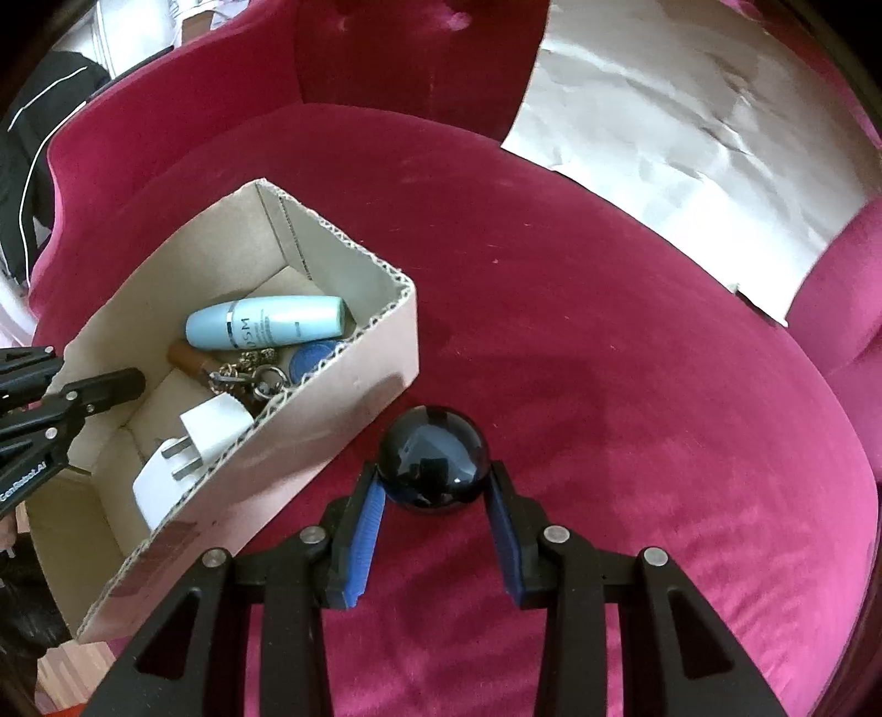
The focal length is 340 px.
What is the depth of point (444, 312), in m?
0.178
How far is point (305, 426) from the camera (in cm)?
10.5
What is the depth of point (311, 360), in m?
0.154
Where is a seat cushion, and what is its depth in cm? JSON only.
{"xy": [635, 399], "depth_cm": 15.8}
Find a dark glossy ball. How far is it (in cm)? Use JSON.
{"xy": [433, 461], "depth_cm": 9.6}
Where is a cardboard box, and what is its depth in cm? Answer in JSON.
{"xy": [258, 242], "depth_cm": 16.0}
